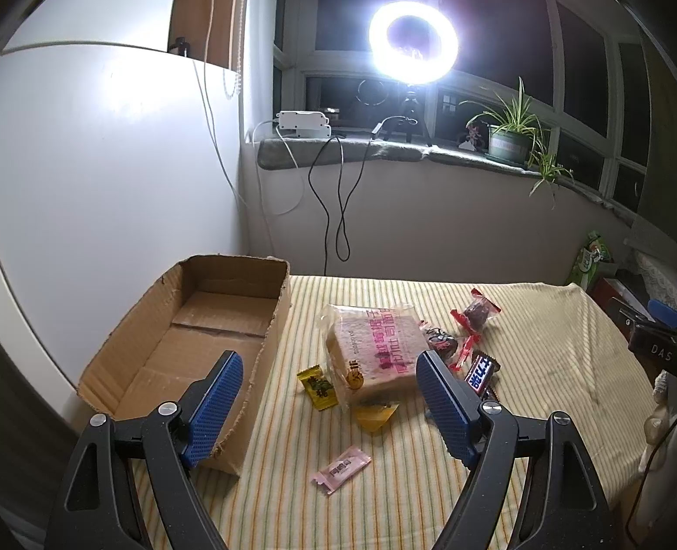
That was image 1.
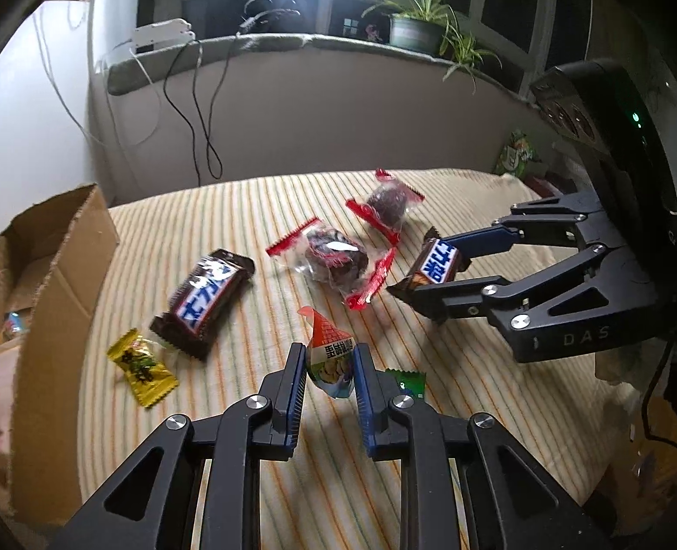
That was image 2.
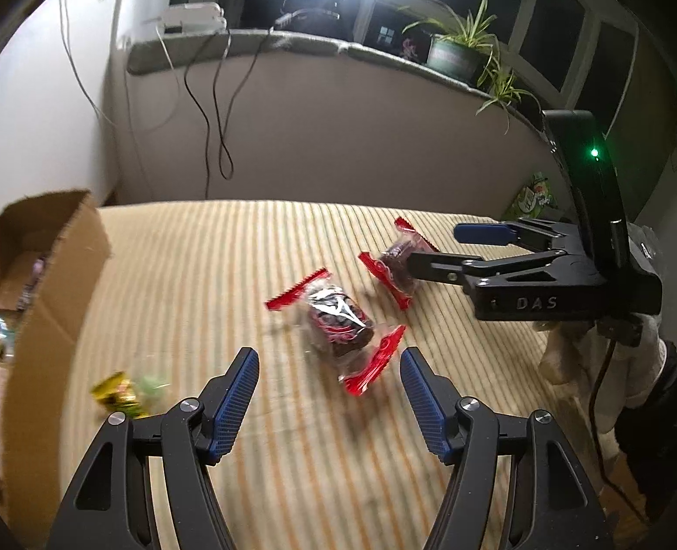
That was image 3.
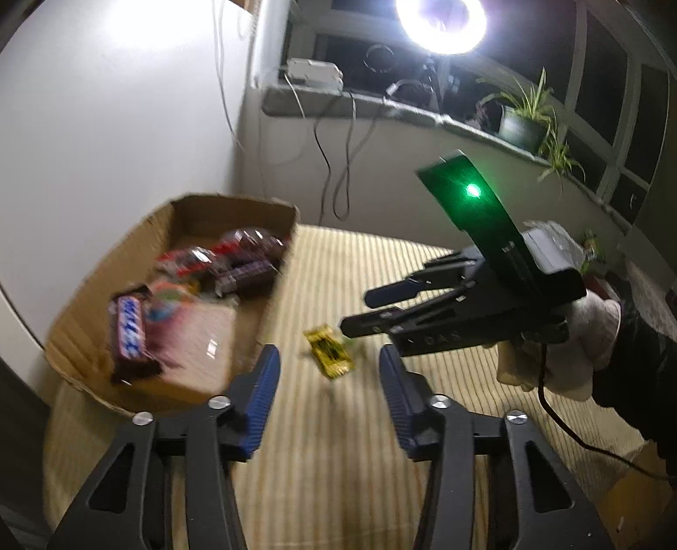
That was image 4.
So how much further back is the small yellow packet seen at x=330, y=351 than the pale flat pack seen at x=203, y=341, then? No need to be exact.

55mm

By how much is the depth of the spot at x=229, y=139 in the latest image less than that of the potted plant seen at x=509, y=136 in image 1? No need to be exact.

85mm

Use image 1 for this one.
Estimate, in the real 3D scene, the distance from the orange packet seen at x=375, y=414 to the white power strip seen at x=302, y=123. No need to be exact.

697mm

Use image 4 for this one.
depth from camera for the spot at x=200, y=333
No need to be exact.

177mm

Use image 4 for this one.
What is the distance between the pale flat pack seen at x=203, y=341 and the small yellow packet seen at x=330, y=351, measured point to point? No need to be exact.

108mm

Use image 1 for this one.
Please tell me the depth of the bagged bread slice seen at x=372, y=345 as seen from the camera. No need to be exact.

239mm

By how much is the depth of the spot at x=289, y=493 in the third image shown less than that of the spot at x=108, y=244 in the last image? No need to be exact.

111mm

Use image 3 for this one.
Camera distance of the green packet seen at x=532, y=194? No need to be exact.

704mm

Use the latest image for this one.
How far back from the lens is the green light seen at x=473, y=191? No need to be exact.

117mm

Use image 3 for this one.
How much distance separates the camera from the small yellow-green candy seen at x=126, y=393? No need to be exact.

108mm

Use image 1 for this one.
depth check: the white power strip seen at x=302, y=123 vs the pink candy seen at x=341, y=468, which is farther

The white power strip

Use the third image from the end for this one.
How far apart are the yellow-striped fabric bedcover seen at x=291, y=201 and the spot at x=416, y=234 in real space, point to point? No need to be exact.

126mm

